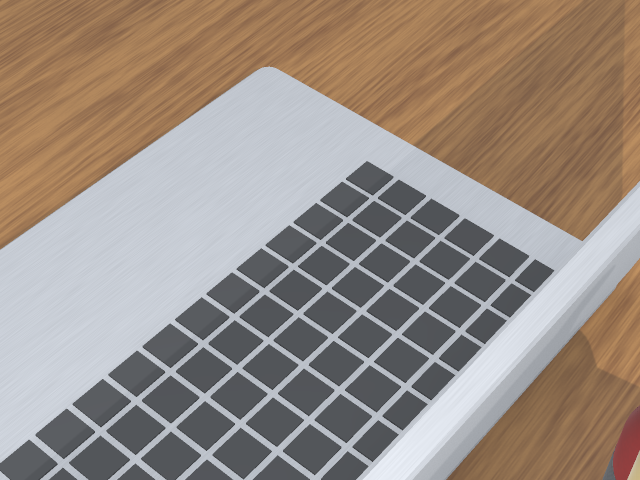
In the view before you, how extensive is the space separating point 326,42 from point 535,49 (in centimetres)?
11.5

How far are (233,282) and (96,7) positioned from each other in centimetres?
23.0

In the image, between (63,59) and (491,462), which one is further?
(63,59)

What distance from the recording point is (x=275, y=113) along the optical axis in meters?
0.588

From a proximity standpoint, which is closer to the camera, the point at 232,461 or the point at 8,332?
the point at 232,461

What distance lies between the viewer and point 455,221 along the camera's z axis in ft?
1.776

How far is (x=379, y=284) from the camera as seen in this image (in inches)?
20.16

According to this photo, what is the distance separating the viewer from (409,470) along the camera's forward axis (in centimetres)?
23.4

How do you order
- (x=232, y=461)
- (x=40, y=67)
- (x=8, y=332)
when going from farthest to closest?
1. (x=40, y=67)
2. (x=8, y=332)
3. (x=232, y=461)

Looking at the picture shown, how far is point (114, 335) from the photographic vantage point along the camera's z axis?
1.603ft

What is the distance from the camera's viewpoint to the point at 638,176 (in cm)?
58.4

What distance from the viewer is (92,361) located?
0.479 meters

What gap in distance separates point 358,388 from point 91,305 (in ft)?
0.390

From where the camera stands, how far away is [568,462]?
0.469 m

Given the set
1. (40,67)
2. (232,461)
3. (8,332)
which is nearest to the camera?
(232,461)

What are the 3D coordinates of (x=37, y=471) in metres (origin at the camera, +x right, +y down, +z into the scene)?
(-0.105, 0.086, 0.442)

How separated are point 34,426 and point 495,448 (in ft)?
0.594

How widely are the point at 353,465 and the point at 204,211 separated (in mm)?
149

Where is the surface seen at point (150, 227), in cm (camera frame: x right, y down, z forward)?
(-7.6, -0.6, 53.1)

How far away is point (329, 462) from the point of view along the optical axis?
0.451 m

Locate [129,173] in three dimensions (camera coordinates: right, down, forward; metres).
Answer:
(-0.089, -0.031, 0.554)

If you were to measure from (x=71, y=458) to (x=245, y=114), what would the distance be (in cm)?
20.8

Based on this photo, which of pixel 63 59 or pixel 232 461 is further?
pixel 63 59
